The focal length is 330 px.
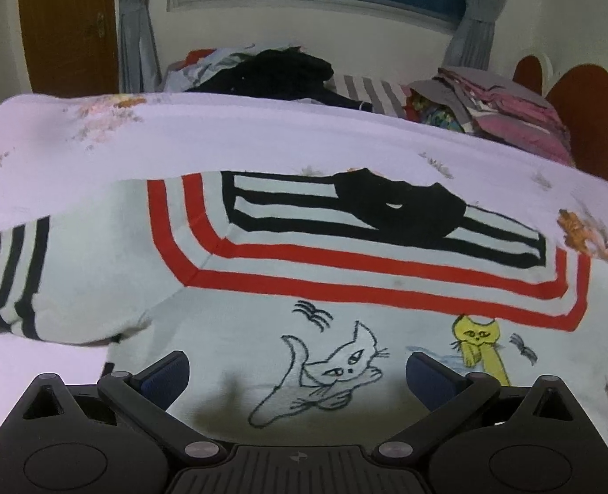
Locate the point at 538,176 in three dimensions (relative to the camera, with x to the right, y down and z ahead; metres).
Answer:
(0.416, -0.135, 0.469)

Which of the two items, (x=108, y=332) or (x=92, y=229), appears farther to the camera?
(x=92, y=229)

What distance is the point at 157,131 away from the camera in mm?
428

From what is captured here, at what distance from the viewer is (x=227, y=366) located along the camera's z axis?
20.6 centimetres

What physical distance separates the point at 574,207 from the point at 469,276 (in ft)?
1.156

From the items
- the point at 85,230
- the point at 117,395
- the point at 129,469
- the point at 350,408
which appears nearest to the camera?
the point at 129,469

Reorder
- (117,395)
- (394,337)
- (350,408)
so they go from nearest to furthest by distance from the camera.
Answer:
(117,395), (350,408), (394,337)

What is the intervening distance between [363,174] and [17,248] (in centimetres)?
39.7

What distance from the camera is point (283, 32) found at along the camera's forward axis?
4.882 feet

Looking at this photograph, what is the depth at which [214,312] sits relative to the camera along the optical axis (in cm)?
23.3

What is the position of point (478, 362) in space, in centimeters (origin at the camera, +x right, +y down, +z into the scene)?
(13.9, 8.8, 22.2)

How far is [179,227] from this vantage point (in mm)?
288

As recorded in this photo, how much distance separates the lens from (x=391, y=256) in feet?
0.959

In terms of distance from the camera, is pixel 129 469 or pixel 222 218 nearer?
pixel 129 469

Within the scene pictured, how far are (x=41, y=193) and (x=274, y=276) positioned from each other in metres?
0.327

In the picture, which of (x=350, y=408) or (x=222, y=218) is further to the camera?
(x=222, y=218)

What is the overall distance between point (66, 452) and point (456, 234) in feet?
1.166

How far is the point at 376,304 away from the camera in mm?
254

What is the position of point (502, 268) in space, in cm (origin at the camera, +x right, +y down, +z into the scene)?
(20.5, 1.8, 29.7)

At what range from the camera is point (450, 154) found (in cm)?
45.9

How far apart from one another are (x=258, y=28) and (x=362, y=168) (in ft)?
5.081

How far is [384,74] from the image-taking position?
161.7cm

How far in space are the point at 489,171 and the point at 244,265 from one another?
1.321 feet
